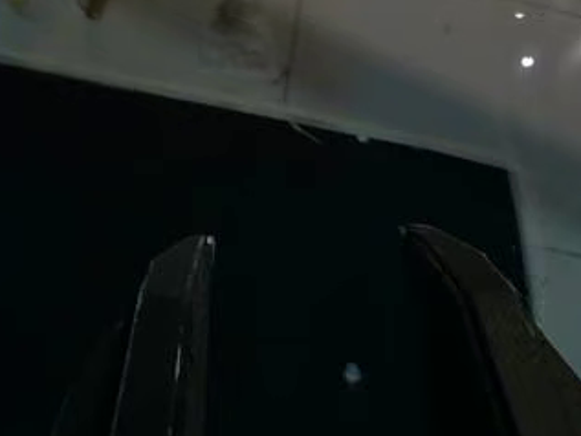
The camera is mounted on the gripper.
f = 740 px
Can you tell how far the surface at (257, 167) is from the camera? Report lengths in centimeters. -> I'd estimate 99.7 cm.
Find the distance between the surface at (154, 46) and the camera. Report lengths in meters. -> Depth: 1.069 m.
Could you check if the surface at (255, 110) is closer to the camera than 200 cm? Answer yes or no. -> yes
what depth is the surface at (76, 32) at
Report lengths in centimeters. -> The depth is 104.4 cm.
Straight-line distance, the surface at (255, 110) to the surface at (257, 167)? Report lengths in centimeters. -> Looks like 10.0 cm.
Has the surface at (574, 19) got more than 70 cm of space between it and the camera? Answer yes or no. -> yes
